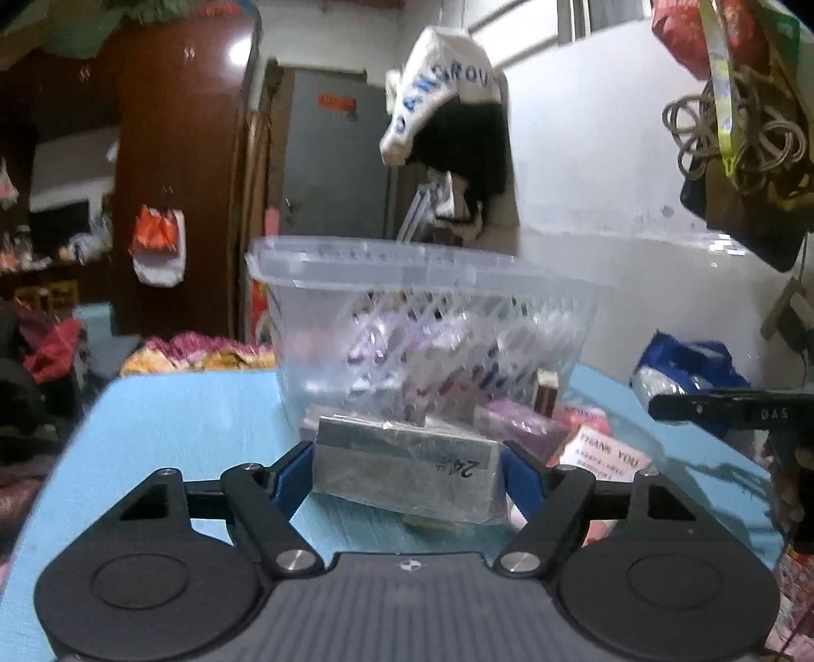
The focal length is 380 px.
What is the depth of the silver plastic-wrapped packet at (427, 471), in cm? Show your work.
Actual span ≈ 7.1 cm
Endpoints: (314, 458), (504, 480)
Span in pixels = sqrt((504 - 314)^2 + (480 - 458)^2) = 191 px
Depth = focal length * actual span / span in pixels = 380 * 7.1 / 191 = 14.1 cm
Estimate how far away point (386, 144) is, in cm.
109.2
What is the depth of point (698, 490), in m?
0.223
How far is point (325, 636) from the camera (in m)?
0.044
